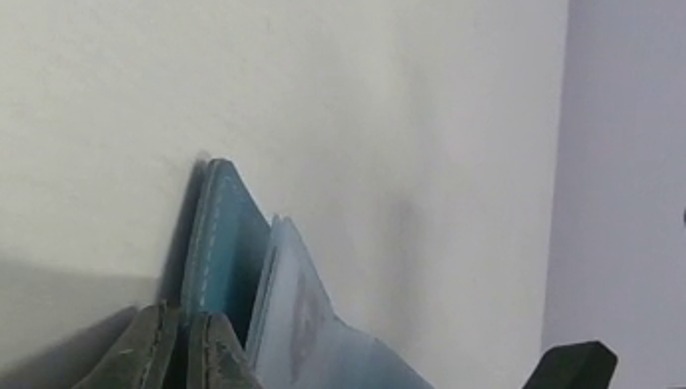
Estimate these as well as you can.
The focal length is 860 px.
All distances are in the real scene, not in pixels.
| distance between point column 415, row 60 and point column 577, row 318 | 528 mm |
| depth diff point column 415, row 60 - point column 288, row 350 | 132 mm |
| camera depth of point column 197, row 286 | 153 mm |
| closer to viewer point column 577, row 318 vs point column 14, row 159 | point column 14, row 159 |
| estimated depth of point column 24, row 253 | 117 mm |
